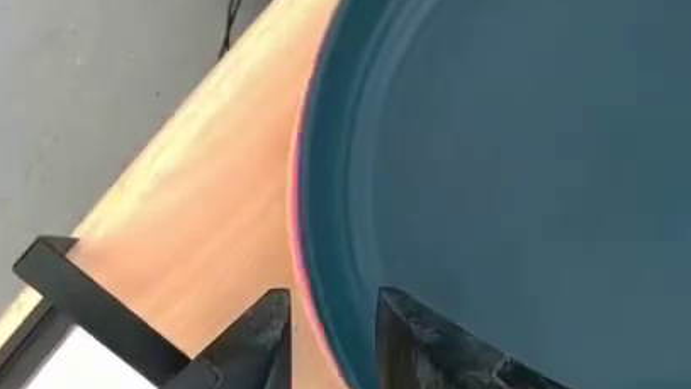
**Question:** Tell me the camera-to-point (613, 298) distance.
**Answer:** 17.2 centimeters

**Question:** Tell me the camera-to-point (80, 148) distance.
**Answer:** 95.0 centimeters

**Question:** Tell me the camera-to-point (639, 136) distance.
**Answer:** 17.5 centimeters

